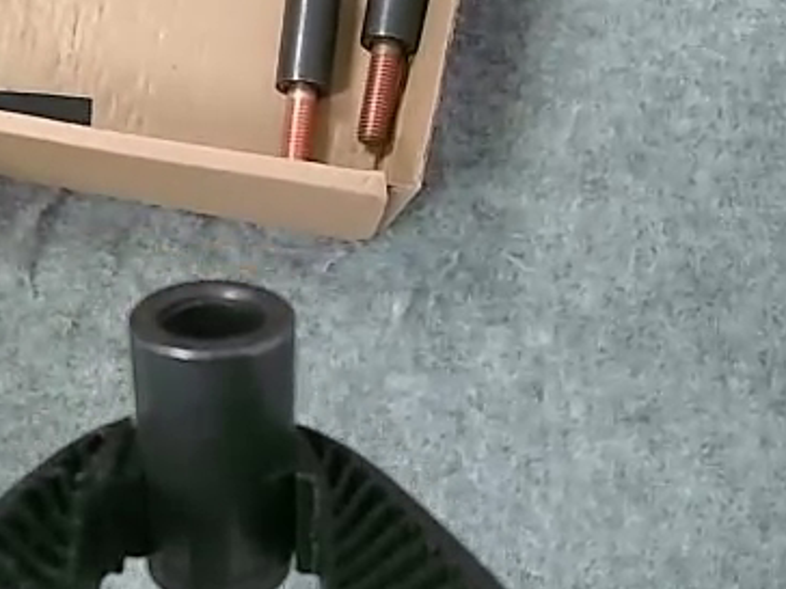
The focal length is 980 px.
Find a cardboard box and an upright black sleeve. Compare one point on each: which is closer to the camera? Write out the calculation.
Cardboard box: at (35, 141), depth ≈ 26.1 cm
Upright black sleeve: at (214, 430), depth ≈ 12.1 cm
Depths: 12.1 < 26.1
Closer to the camera: upright black sleeve
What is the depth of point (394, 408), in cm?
31.1
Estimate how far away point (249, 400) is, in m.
0.120
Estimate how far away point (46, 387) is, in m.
0.316
